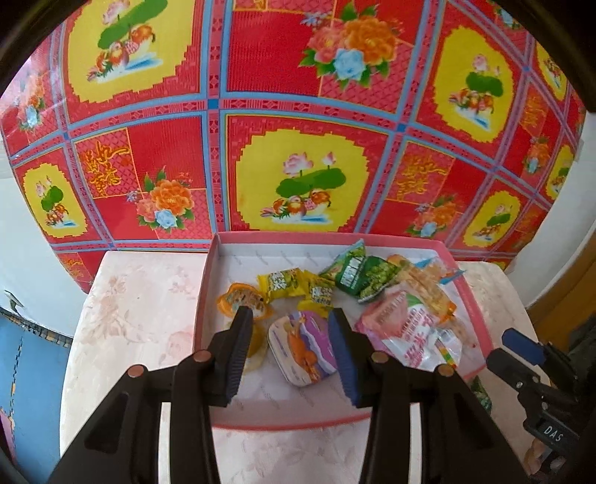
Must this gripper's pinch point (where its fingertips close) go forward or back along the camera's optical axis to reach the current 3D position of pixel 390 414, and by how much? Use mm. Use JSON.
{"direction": "back", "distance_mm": 82}

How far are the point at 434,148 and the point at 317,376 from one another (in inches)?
8.62

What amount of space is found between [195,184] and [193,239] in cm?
6.9

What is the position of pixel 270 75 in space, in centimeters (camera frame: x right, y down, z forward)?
(-1.2, -12.0, 11.8)

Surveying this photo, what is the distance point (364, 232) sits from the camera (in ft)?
0.783

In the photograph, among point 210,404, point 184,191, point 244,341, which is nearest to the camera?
point 210,404

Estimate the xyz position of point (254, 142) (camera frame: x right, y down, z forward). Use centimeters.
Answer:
(-2.5, -8.4, 15.6)

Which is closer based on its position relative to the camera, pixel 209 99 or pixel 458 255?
pixel 209 99

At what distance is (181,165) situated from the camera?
0.530 ft

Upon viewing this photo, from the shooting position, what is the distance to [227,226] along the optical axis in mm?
217

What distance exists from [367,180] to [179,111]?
0.546 ft

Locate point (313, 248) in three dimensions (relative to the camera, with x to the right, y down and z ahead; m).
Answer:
(0.026, -0.006, 0.242)

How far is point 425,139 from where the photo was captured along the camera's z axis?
15.6 cm

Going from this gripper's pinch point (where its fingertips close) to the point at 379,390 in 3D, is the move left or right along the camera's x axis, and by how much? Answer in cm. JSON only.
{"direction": "right", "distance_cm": 3.0}

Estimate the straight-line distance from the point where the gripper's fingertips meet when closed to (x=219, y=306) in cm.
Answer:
7.6

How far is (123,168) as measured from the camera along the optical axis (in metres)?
0.149

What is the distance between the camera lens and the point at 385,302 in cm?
18.3

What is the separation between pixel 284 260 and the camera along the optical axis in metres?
0.239

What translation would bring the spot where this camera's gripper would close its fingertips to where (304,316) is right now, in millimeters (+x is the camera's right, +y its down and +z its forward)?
(13, 16, 49)

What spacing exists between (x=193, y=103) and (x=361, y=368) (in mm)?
183

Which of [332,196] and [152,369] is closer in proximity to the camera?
[152,369]

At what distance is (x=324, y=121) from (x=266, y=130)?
44 mm

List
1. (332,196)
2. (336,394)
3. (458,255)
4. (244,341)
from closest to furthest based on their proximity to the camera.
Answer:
(244,341) < (336,394) < (332,196) < (458,255)

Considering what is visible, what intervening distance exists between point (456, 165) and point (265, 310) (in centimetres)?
23.6

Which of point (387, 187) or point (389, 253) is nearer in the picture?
point (387, 187)

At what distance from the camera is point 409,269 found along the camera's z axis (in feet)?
0.731

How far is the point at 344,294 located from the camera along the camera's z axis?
0.716ft
